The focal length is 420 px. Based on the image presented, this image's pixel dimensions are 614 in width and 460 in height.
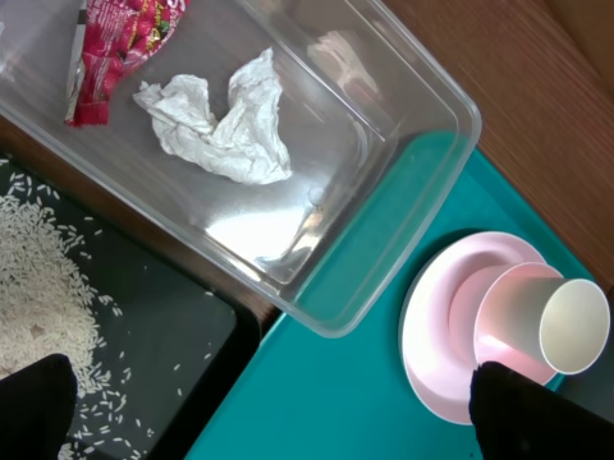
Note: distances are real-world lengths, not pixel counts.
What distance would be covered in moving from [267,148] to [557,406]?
0.27 metres

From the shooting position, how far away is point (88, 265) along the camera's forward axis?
0.964ft

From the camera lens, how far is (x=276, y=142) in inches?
12.73

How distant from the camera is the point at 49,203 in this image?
0.28 metres

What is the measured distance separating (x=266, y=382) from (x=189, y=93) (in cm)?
24.0

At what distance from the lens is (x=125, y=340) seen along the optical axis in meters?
0.31

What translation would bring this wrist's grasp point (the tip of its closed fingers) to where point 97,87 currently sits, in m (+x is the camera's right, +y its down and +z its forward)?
(-0.123, -0.124, 0.156)

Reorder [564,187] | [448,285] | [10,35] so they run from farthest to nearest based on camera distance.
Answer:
[564,187], [448,285], [10,35]

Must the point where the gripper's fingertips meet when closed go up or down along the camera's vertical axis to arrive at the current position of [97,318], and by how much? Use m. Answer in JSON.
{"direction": "down", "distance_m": 0.032}

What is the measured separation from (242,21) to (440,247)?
267 millimetres

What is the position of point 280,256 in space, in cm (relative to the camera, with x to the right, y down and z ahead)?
(-2.3, 2.2, 34.7)

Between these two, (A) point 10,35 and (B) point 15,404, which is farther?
(A) point 10,35

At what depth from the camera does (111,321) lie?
0.30 m

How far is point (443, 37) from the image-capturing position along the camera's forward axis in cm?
39.8

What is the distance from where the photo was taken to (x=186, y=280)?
321mm

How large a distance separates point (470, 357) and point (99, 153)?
1.181 ft

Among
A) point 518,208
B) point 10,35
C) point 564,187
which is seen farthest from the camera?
point 564,187

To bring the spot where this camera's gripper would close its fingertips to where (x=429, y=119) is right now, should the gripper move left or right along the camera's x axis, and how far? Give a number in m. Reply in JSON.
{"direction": "right", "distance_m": 0.100}

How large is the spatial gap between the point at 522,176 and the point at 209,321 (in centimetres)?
34.5

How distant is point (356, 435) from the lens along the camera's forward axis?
1.263 feet

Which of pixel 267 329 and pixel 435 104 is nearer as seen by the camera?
pixel 435 104

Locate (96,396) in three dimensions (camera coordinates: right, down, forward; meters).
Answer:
(-0.160, 0.127, 0.302)

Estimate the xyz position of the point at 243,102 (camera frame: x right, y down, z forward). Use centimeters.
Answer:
(-4.7, -9.4, 30.4)

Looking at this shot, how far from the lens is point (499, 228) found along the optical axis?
429 mm

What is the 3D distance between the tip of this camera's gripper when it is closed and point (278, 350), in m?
0.27

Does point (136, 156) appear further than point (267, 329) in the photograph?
No

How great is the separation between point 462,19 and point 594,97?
0.606ft
